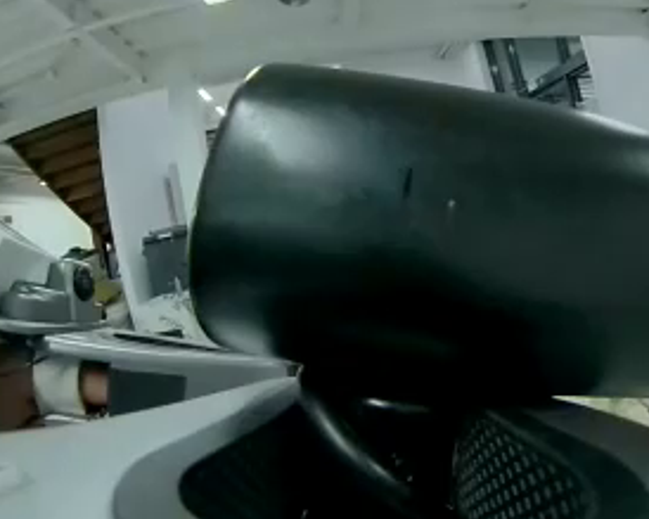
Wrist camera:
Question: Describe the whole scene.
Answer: A big, smooth, dark rounded object fills much of the view, above pale and dark surfaces with a perforated pattern. Behind it is an indoor space with white walls, a white ceiling with lights, and the brown underside of what looks like a staircase. Some grey equipment and other items sit on the left.

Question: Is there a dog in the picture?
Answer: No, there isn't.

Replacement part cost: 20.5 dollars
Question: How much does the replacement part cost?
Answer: 20.5 dollars

Question: What's the distance from my viewpoint to the point at (467, 231) (m)?
Answer: About 0.06 m.

